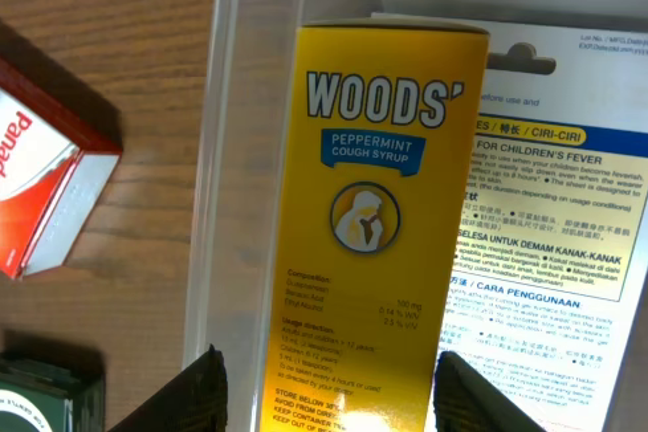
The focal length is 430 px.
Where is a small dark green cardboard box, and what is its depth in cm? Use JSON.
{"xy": [32, 403], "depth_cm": 20.1}
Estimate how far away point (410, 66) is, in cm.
8.8
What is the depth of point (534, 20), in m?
0.159
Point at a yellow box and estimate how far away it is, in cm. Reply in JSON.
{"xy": [388, 76], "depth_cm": 8.9}
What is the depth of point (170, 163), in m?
0.199
